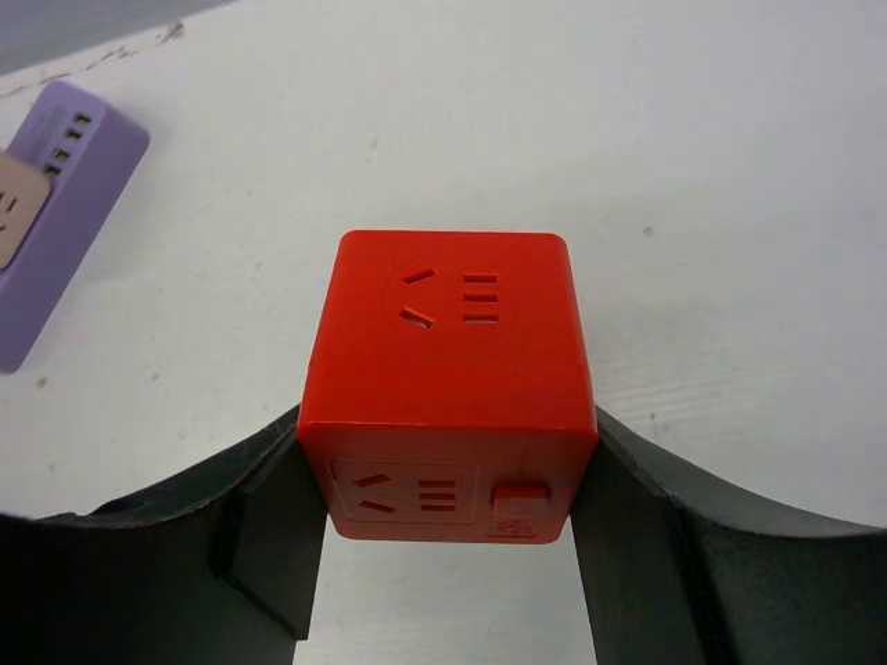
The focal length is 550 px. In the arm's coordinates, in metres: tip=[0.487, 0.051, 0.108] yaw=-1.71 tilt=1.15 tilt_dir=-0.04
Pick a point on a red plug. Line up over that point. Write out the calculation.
Red plug: at (448, 428)
Going straight down, the gripper lands at: (449, 406)
Error right in the image: about 0.010 m
Error up in the image: about -0.011 m
Image right, in the arm's axes = (cos(yaw), sin(yaw)) = (cos(-1.71), sin(-1.71)) = (-0.139, -0.990)
Image up, in the arm's axes = (-sin(yaw), cos(yaw)) = (0.990, -0.139)
Move = error right * image right + error up * image up = 0.010 * (-0.139, -0.990) + (-0.011) * (0.990, -0.139) = (-0.012, -0.008) m
Target = tip + move = (0.487, 0.051) + (-0.012, -0.008) = (0.475, 0.043) m
Length of the move = sqrt((-0.012)^2 + (-0.008)^2) = 0.014 m
Lined up before the move (within 0.02 m)? 0.014 < 0.02, so yes
